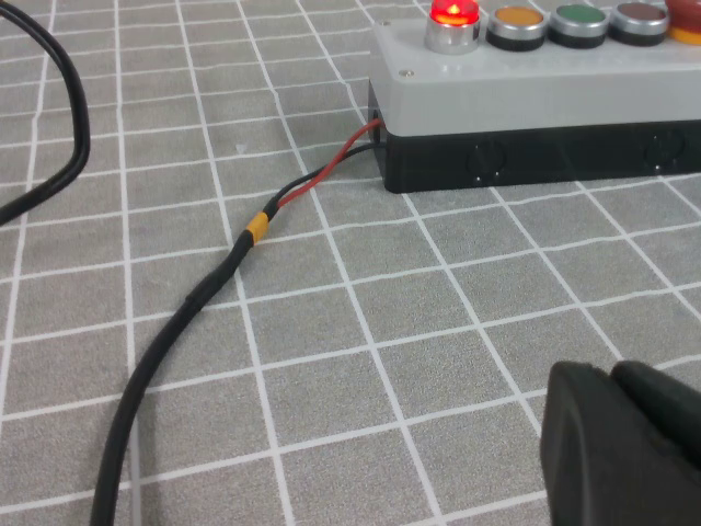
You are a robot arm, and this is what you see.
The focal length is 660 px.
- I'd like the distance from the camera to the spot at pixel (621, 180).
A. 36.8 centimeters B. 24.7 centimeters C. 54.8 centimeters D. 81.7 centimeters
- A. 36.8 centimeters
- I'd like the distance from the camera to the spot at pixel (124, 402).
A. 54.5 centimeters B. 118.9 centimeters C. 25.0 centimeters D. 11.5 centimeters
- C. 25.0 centimeters
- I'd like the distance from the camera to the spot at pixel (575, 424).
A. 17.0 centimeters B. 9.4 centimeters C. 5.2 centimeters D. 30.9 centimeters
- B. 9.4 centimeters
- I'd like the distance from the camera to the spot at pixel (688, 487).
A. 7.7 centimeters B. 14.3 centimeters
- A. 7.7 centimeters
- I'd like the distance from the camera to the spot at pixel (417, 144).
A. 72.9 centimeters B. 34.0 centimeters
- B. 34.0 centimeters
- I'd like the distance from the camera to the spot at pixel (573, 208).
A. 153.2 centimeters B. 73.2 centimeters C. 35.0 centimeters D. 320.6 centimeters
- C. 35.0 centimeters
